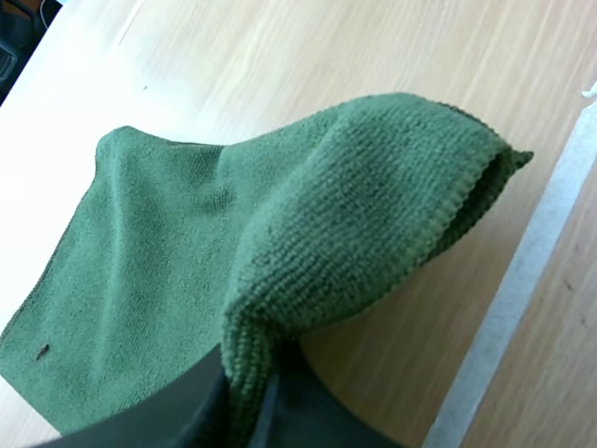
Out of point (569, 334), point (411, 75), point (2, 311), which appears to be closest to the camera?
point (569, 334)

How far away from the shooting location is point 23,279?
37.8 centimetres

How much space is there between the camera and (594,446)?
0.427 feet

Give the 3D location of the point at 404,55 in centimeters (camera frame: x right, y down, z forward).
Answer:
(5.8, -9.3, 23.1)

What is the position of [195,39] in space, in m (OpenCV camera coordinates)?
(-0.087, -0.156, 0.362)

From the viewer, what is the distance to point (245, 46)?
31.8 cm

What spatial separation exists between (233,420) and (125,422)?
0.02 m

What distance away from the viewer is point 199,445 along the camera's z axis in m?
0.06

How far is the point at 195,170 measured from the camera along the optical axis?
0.833 feet

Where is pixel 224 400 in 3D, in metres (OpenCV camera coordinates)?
(-0.014, 0.033, 0.079)

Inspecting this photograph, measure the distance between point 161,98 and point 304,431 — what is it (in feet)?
1.14

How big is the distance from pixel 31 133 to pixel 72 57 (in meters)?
0.10

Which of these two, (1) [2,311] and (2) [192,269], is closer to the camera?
(2) [192,269]

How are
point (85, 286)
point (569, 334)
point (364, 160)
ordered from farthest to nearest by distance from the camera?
point (85, 286), point (569, 334), point (364, 160)

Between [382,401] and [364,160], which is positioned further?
[382,401]

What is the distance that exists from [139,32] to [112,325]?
30.9cm

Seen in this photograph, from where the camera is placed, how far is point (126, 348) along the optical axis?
9.70 inches

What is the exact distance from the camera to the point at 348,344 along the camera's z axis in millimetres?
189

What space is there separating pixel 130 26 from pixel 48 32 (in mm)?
225

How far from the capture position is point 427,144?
0.302 ft

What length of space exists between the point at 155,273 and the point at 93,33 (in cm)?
37.8

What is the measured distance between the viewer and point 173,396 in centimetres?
7.5
